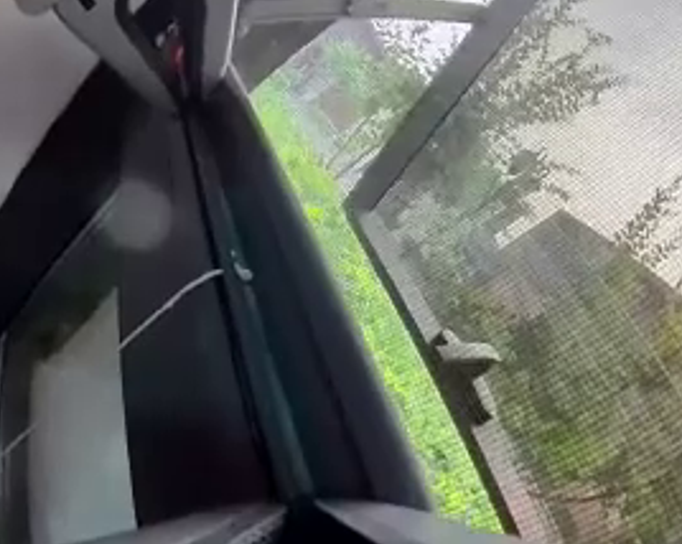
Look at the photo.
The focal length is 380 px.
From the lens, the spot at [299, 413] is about 0.116 m away.
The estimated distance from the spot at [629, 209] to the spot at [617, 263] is 0.058 m.
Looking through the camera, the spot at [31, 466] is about 0.471 m away.
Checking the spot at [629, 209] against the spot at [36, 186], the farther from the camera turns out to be the spot at [36, 186].
